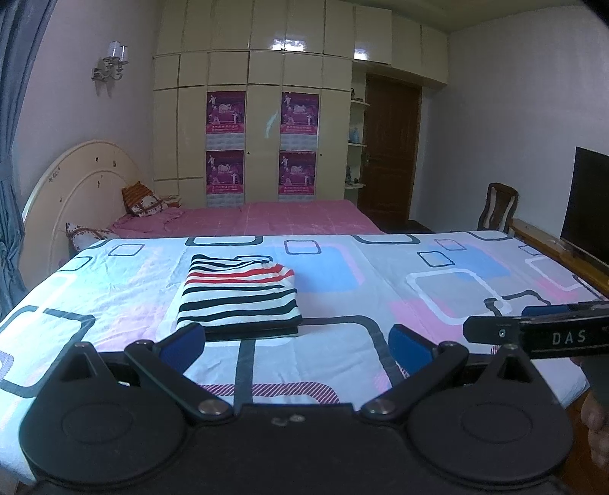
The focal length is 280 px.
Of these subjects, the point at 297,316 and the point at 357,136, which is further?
the point at 357,136

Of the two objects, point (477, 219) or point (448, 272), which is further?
point (477, 219)

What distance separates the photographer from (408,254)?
2.850ft

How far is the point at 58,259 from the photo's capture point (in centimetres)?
105.6

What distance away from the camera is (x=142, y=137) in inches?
88.01

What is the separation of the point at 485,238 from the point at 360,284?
783mm

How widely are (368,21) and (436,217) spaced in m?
2.588

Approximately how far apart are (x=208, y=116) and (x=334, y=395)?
9.664 feet

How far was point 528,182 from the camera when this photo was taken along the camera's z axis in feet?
6.142

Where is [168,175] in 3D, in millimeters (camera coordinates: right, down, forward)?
(-1400, -881, 2723)

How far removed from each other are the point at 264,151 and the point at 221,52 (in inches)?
48.62

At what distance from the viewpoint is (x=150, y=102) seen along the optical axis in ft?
7.562

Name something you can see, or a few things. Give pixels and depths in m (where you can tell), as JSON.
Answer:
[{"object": "cream headboard", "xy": [76, 198], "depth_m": 1.234}, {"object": "door", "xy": [388, 152], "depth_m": 3.420}, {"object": "pink bed", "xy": [259, 217], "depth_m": 2.018}, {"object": "dark screen", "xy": [590, 206]}, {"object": "patterned sheet", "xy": [381, 297], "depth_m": 0.612}, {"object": "wardrobe", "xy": [251, 126], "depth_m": 2.702}]

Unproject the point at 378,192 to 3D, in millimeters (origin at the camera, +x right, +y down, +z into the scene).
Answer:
(1056, -875, 3600)

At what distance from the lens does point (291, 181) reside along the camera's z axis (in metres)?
3.008

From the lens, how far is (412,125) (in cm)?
331.2

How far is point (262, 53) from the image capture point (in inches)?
93.47

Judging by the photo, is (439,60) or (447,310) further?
(439,60)
